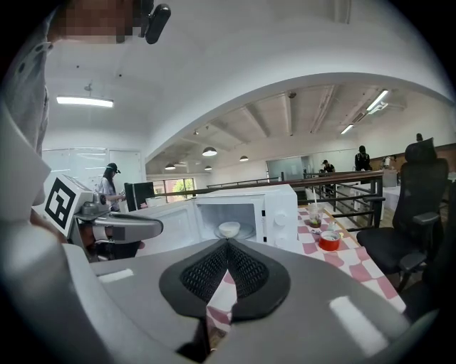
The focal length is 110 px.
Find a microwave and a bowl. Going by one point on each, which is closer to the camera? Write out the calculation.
Microwave: pixel (274, 209), depth: about 30.4 cm
Bowl: pixel (229, 229), depth: about 45.9 cm
Comparison: 30.4 < 45.9
Closer: microwave
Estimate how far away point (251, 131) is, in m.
4.605
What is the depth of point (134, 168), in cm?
244.1
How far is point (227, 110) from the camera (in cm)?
142.7
